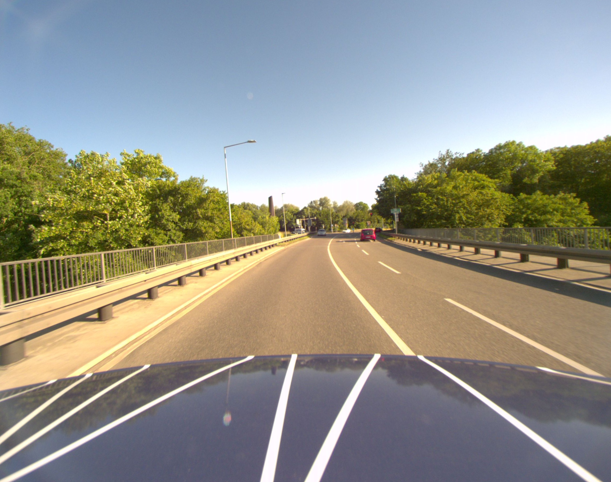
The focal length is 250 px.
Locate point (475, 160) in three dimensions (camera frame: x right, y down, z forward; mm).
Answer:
(33774, -16127, 50333)

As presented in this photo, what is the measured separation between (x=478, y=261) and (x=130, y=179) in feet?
74.5

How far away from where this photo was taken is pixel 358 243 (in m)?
24.3

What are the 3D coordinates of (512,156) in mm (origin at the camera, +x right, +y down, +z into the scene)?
(38690, -15980, 47420)

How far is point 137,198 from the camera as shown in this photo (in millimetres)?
16689

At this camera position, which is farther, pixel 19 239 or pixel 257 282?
pixel 19 239

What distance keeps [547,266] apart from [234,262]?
12.2 metres

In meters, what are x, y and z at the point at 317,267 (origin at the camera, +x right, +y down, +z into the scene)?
(0.42, 1.07, 10.11)

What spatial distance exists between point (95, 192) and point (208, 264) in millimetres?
12077

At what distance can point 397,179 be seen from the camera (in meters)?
46.7

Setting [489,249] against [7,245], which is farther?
[7,245]

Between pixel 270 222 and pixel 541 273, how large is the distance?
26814 mm

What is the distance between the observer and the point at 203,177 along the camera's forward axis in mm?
23249

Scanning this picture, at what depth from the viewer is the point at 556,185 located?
160ft

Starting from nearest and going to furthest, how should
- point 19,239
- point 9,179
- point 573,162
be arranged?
point 19,239, point 9,179, point 573,162

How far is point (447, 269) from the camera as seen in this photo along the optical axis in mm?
8877

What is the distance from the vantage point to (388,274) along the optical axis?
27.4ft

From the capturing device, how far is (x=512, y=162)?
52.9 m

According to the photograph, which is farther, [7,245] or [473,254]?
[7,245]

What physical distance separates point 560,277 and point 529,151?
5619cm

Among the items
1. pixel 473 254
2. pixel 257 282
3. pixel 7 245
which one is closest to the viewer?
pixel 257 282

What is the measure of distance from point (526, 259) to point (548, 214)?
3514 centimetres

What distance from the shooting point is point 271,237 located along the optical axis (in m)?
30.8
